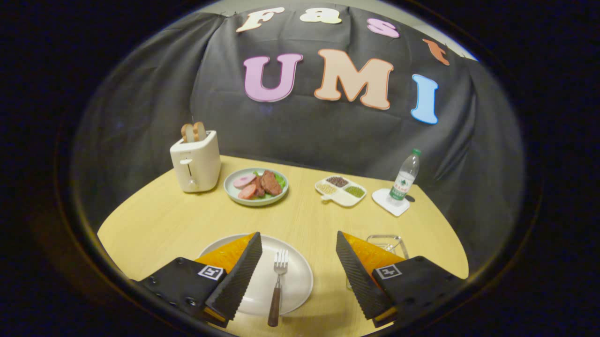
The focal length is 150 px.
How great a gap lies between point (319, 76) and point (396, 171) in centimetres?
63.1

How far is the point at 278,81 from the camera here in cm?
55.9

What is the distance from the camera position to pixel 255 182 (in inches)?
19.06

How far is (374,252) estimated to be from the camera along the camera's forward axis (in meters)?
0.095

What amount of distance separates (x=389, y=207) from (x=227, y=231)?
48.4 cm

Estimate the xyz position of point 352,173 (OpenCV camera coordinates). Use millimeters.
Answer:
(244, -3, 732)

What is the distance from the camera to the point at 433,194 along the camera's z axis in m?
0.611

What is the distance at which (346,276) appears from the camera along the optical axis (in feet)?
0.760

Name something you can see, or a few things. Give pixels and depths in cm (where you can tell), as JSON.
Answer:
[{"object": "fork", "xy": [277, 289]}, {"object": "white divided dish", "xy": [341, 191], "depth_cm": 50.8}, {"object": "white square coaster", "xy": [390, 202], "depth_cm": 46.3}, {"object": "light wooden table", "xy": [304, 220], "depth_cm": 38.8}, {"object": "wire cutlery holder", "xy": [386, 243]}, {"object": "cream toaster", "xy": [196, 161], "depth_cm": 36.9}]

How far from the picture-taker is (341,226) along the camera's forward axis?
0.374 m

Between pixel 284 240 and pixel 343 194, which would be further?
pixel 343 194

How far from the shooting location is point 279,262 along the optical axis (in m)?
0.251

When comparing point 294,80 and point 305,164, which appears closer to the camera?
point 294,80

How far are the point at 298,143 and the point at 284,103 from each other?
0.736ft

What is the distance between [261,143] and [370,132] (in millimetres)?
518

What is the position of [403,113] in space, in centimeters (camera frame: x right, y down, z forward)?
(45.6, -31.7, 53.4)

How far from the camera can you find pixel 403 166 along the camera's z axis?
0.410m

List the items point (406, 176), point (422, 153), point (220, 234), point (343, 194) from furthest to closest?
1. point (422, 153)
2. point (343, 194)
3. point (406, 176)
4. point (220, 234)
